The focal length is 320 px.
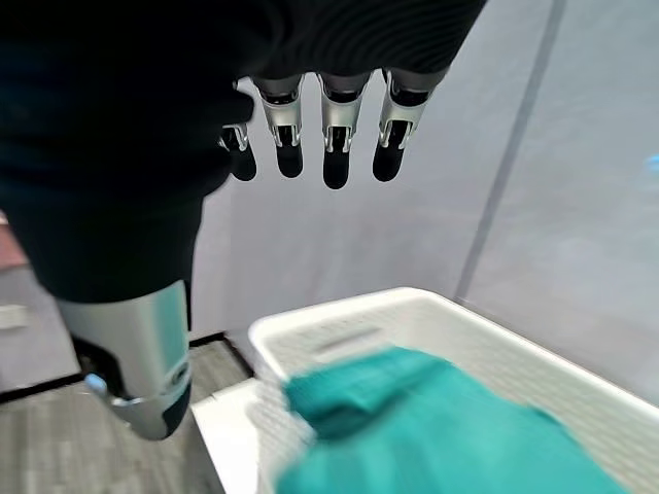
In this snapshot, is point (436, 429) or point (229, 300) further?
point (229, 300)

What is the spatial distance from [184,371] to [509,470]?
0.21 m

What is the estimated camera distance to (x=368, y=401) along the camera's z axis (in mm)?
219

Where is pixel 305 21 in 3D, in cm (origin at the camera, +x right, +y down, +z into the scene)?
(-0.2, -4.7, 6.3)

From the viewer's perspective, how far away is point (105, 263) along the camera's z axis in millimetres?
68

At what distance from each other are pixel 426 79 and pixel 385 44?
2.5 cm

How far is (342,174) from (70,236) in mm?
129

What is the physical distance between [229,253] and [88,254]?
1.32 metres

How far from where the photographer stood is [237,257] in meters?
1.30

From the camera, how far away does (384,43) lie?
2.81 inches

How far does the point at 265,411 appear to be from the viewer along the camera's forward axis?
279 mm

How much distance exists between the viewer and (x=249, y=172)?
0.19 m

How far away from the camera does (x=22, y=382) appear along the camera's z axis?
1109 mm

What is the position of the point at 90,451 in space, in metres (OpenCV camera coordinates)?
(-0.745, 0.629, 1.084)

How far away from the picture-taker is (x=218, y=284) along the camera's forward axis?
141.5 cm

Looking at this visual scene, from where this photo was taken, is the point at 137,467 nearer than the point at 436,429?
No

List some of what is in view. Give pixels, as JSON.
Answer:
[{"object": "teal cloth", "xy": [444, 433]}]

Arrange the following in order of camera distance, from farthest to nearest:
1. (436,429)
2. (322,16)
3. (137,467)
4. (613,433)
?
(137,467) → (613,433) → (436,429) → (322,16)
